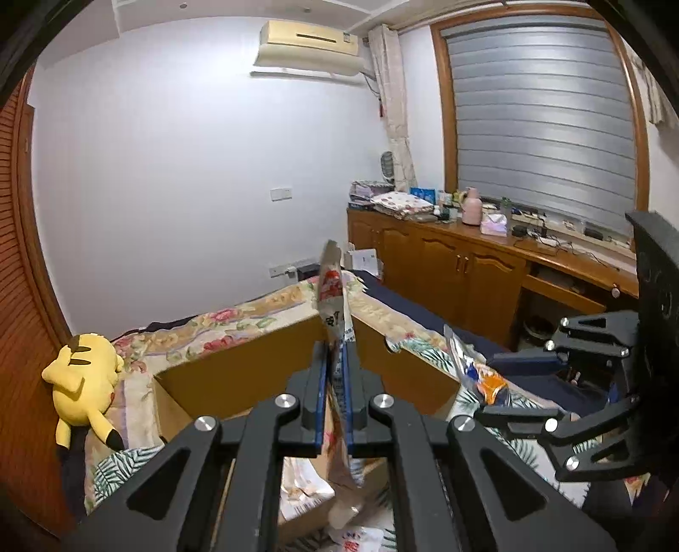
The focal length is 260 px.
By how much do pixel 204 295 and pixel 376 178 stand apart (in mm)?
1822

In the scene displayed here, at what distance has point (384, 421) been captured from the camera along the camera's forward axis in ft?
0.237

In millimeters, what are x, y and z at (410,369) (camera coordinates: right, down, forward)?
(93, 113, 313)

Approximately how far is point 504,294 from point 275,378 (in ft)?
4.250

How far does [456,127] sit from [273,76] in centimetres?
143.1

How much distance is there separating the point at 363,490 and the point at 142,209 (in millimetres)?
1875

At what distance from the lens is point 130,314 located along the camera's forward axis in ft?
4.824

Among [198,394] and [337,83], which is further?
[337,83]

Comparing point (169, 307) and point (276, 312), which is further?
point (169, 307)

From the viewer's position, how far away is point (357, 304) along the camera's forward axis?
3.929 ft

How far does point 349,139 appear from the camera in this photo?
2.021 m

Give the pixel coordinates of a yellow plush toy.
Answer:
[85, 382]

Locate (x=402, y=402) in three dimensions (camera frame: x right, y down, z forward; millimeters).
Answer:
(21, 39, 77)

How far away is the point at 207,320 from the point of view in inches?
42.77

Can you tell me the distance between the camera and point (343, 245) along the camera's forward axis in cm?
236.6

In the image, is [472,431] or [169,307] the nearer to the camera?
[472,431]

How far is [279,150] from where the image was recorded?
5.726ft

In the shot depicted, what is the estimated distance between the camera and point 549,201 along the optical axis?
3.866 feet
